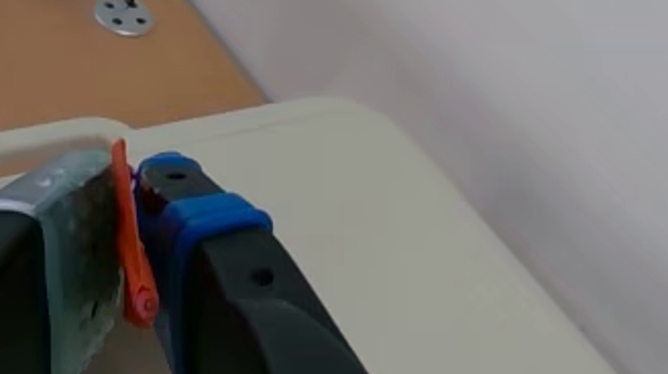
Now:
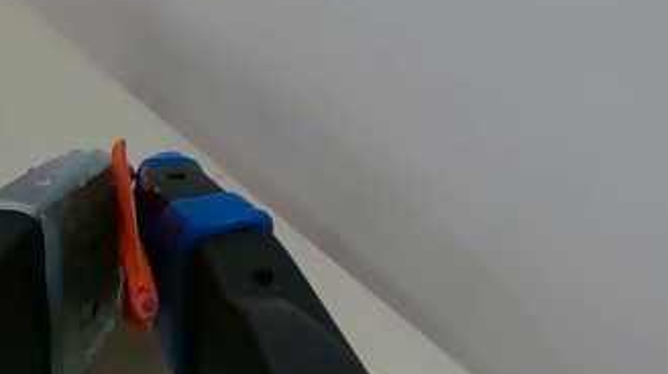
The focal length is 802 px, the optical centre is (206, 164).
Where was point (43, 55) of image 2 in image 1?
[423, 196]
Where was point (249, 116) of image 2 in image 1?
[626, 295]
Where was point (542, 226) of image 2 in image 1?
out of view
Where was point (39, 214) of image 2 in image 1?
on the gripper
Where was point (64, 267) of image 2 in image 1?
on the gripper
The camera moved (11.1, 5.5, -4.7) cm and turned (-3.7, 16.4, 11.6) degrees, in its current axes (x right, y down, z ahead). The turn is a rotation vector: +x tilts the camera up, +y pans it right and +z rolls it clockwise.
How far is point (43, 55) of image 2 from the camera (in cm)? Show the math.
Same point in image 1: (423, 196)
Lens distortion: small
Without the rotation = (423, 196) rotated by (3.7, -16.4, -11.6) degrees = (187, 124)
Parallax in x = 187 - 43 = 144 px
Pixels from centre = 187 - 206 = -19 px
Depth = (focal length * move right - pixels from centre * move ahead) / parallax = (802 * 11.1 - (-19) * (-4.7)) / 144 = (8902.2 - 89.3) / 144 = 8812.9 / 144 = 61.2 cm
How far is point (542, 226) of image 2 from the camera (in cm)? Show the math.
Same point in image 1: out of view, so can't triangulate
Depth by eye ≈ 61.9 cm
